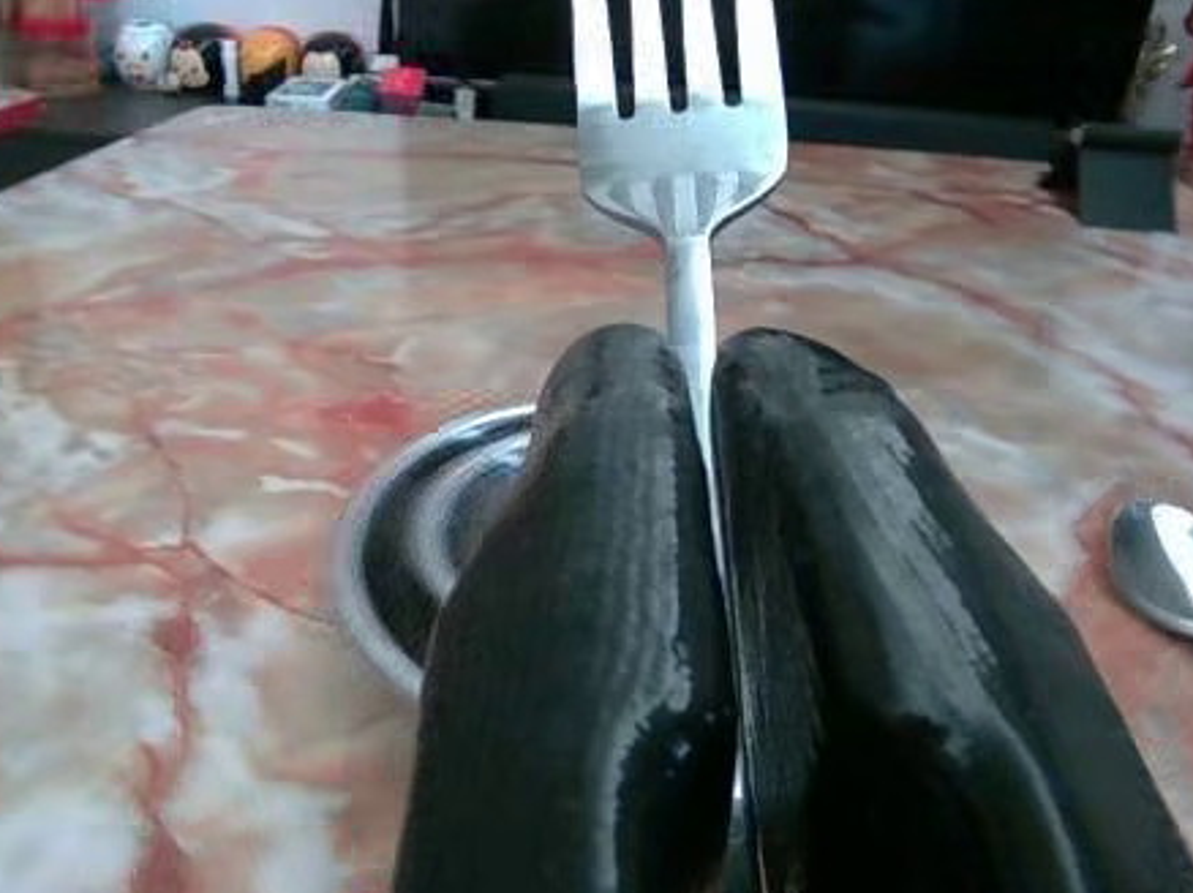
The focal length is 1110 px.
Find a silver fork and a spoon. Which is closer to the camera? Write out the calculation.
Silver fork: at (668, 172), depth: about 12.0 cm
Spoon: at (1175, 575), depth: about 34.2 cm
Comparison: 12.0 < 34.2
Closer to the camera: silver fork
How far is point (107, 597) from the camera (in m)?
0.34
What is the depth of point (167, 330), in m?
0.53
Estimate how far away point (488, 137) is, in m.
0.94
